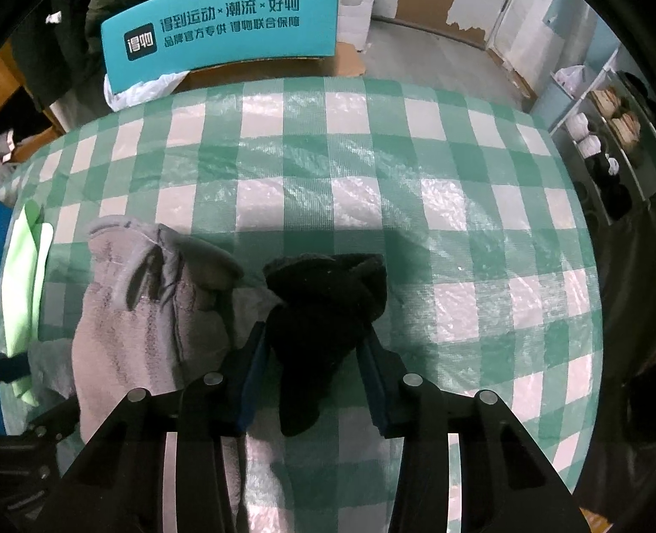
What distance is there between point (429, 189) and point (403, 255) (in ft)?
0.164

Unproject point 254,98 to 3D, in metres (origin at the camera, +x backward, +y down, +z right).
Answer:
(-0.156, -0.122, -0.052)

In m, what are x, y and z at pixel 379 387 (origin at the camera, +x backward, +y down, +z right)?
(-0.075, 0.038, 0.016)

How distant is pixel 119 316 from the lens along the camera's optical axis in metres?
0.088

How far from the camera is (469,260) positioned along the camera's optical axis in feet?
0.497

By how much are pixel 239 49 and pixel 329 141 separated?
0.817 ft

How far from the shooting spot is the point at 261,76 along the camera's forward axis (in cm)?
30.4

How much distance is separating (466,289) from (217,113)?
209 millimetres

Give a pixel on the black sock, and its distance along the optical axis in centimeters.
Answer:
(323, 312), 10.0 centimeters

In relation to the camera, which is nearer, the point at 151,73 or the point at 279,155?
the point at 279,155

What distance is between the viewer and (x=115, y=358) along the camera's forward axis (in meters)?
0.085

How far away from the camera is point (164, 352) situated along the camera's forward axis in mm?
91

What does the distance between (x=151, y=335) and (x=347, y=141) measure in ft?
0.524

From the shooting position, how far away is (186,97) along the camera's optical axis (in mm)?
153

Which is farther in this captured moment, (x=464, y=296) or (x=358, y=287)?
(x=464, y=296)

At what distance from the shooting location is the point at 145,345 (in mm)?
89

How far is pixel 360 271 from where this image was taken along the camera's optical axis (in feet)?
0.362

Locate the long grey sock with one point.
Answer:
(145, 296)
